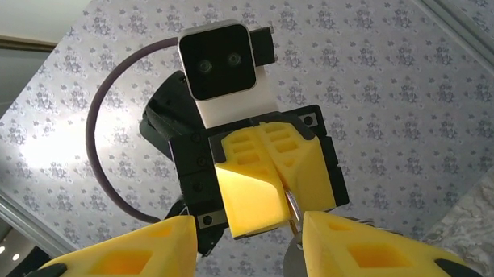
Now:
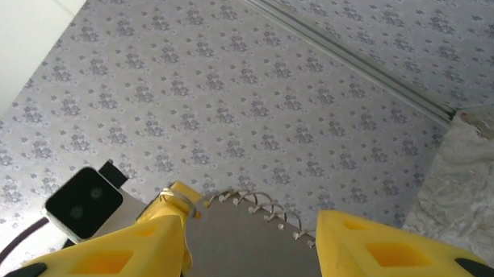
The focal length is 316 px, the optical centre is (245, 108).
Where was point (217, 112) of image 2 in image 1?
[285, 54]
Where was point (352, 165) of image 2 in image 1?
[415, 135]
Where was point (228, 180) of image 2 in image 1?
hidden
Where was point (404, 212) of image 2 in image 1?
[458, 192]
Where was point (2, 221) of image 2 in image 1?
[69, 122]
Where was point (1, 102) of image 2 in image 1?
[63, 1]
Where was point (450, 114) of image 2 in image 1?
out of view
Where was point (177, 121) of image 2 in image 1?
hidden
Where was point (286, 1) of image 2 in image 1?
out of view
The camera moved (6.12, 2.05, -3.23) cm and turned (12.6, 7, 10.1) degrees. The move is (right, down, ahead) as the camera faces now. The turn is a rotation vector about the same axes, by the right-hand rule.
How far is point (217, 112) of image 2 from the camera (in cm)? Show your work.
Match in image 1: (285, 54)
Lens distortion: small
Without the rotation = (285, 54) rotated by (-12.6, -7, -10.1) degrees = (242, 121)
Disparity in x = 242 - 217 = 25 px
Pixels from centre = 242 - 245 = -3 px
Depth = (focal length · move right - pixels from centre · move ahead) / disparity = (316 · 6.12 - (-3) · (-3.23)) / 25 = (1933.92 - 9.69) / 25 = 1924.23 / 25 = 77.0 cm
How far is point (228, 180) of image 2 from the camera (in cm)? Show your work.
Match in image 1: hidden, so can't triangulate
Estimated depth ≈ 76.2 cm
